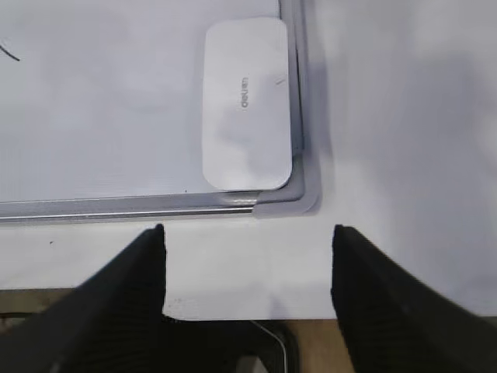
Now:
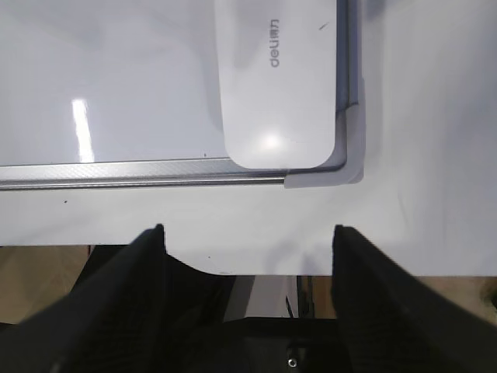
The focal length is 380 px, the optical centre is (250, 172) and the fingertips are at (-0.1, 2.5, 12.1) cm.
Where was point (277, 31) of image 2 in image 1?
[247, 84]
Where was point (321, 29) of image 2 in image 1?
[278, 84]
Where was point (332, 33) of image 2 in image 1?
[286, 90]
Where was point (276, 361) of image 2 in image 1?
out of view
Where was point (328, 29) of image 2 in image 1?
[283, 86]
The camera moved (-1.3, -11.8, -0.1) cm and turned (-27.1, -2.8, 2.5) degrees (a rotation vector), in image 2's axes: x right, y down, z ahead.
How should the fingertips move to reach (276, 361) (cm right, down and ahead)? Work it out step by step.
Same point in image 1: out of view, so can't triangulate
Estimated depth: about 29.4 cm
Right of the camera = (x - centre x) * depth / focal length = (276 - 250) * 29.4 / 380 = 2.0 cm
Down from the camera = (y - centre y) * depth / focal length = (361 - 172) * 29.4 / 380 = 14.6 cm
Offset = (right, down, depth) - fingertips = (2.0, 14.6, 29.4) - (-0.1, 2.5, 12.1) = (2.1, 12.1, 17.3) cm
Between the fingers? no
